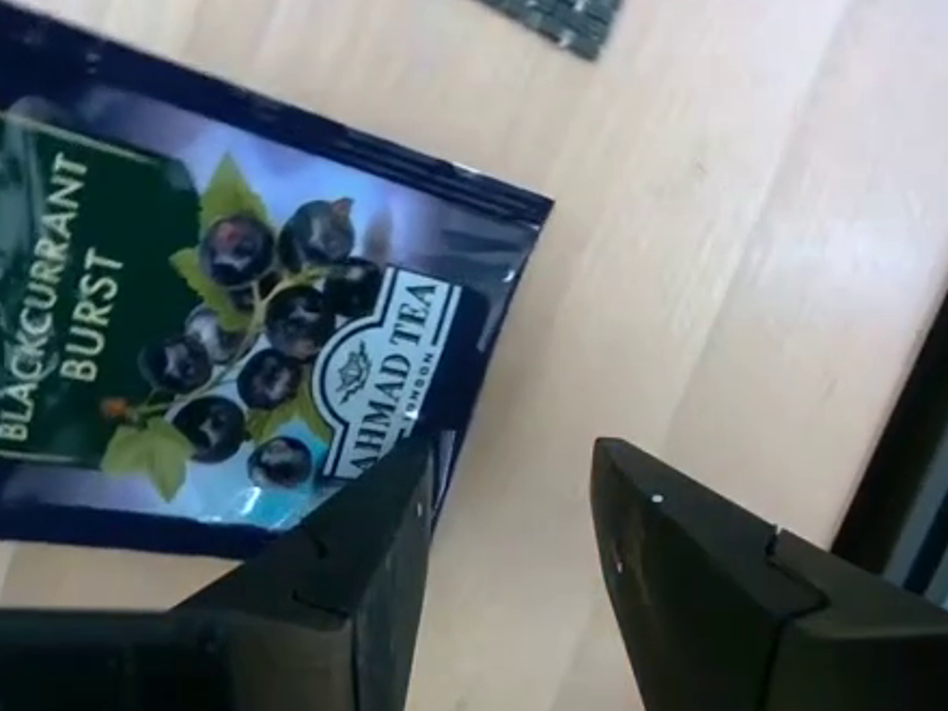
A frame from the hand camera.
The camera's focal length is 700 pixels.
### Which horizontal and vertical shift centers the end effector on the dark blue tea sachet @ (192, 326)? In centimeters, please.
Move 4.1 cm to the left and 2.6 cm up.

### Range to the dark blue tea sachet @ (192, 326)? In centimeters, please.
The camera is 9.4 cm from the dark blue tea sachet @ (192, 326).

